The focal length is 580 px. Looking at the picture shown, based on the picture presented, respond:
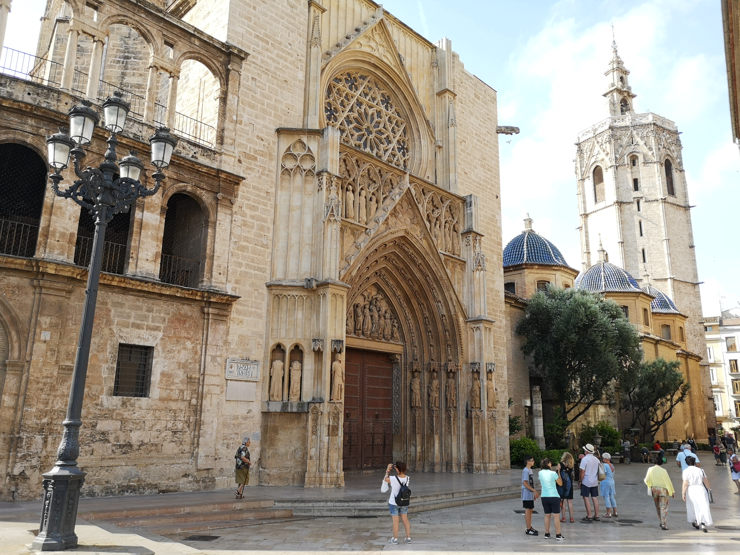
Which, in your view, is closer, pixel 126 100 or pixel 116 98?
pixel 116 98

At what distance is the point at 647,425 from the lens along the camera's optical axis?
120 ft

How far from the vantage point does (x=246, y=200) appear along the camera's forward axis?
1461 cm

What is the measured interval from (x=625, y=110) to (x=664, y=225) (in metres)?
17.9

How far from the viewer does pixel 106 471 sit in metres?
11.2

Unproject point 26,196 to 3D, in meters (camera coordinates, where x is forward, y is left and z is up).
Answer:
(13.48, 7.96, 1.88)

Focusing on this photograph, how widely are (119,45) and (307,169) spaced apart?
7.63 m

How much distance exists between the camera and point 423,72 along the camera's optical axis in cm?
2159

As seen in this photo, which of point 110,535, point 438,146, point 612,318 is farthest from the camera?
point 612,318

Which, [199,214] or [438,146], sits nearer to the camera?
[199,214]

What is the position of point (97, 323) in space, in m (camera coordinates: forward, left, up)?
(11.59, 5.43, -0.92)

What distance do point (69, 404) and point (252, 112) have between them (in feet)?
32.9

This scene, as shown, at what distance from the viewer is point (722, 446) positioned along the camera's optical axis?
105 ft

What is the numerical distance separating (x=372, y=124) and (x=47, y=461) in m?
13.7

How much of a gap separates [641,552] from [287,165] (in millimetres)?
11720

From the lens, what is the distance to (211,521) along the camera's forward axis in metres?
9.84

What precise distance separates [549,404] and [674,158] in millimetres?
43136

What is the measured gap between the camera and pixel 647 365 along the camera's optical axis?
34.1m

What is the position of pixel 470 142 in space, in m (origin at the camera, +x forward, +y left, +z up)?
(21.95, -3.79, 5.11)

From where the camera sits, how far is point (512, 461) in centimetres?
2066

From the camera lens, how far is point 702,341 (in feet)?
171

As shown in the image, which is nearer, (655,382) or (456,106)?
(456,106)

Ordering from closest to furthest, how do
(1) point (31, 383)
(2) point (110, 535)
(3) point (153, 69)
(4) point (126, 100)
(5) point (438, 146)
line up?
(2) point (110, 535), (1) point (31, 383), (3) point (153, 69), (4) point (126, 100), (5) point (438, 146)
